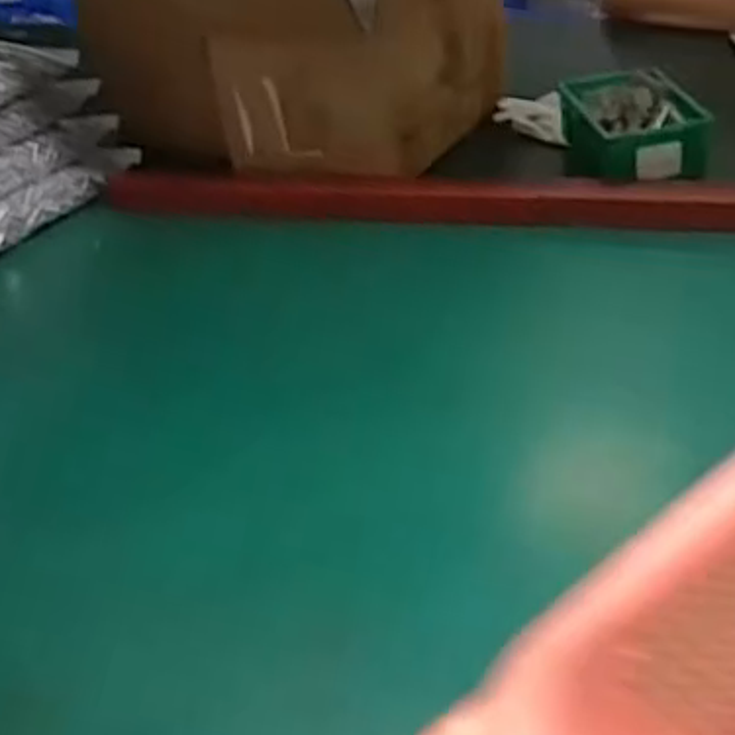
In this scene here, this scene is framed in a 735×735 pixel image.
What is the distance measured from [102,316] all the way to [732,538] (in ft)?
2.446

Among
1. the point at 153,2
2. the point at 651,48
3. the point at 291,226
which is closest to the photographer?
the point at 153,2

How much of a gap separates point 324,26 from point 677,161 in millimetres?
309

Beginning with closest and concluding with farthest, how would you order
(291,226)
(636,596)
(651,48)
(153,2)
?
(636,596) < (153,2) < (291,226) < (651,48)

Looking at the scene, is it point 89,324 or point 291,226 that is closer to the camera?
point 89,324

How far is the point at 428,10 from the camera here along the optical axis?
3.124ft

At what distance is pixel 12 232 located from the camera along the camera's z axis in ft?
3.176

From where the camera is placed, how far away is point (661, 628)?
0.269m

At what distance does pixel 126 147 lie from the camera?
1078 mm

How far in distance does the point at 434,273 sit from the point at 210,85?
268 millimetres

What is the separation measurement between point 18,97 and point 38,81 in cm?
4.8

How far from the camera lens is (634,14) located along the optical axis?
51.06 inches

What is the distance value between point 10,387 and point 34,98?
26.8 cm

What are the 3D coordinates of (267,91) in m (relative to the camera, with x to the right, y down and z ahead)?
(-0.085, -0.238, 0.951)

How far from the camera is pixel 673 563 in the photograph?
264mm

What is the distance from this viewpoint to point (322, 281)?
102.1cm

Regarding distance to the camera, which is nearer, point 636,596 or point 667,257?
point 636,596

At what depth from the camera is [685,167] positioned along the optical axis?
894 mm

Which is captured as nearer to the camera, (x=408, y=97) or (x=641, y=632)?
(x=641, y=632)

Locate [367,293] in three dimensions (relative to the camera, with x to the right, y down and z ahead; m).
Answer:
(0.001, -0.070, 1.035)

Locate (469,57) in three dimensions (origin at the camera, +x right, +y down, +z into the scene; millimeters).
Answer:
(96, -291, 1023)

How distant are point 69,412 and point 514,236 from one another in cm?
45.5

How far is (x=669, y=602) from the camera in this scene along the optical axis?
26.7cm
